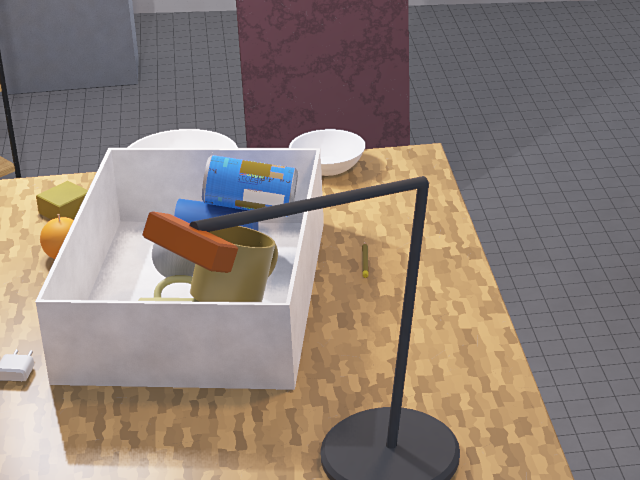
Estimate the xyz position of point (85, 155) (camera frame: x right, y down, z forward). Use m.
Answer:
(-0.643, -0.232, 3.945)

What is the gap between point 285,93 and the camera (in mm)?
3333

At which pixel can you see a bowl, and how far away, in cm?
(332, 149), 223.7 cm

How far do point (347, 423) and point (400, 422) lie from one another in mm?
60

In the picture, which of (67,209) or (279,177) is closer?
(279,177)

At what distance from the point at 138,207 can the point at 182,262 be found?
28.4cm

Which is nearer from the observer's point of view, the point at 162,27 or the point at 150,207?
the point at 150,207

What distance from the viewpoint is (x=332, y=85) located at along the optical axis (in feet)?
10.94

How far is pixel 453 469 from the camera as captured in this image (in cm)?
155.8

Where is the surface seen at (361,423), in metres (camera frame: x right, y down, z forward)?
(0.047, 0.207, 1.626)

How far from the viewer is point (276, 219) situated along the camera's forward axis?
2059 millimetres

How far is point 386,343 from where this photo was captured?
1.79m

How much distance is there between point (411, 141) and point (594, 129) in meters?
0.51

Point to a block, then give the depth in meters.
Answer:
(61,201), 2.083 meters

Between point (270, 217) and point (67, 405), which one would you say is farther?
point (67, 405)

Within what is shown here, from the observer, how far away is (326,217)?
207.6 centimetres

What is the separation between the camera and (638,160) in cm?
378.4

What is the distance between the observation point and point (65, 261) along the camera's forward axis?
179.6cm

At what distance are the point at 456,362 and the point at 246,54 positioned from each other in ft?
5.45
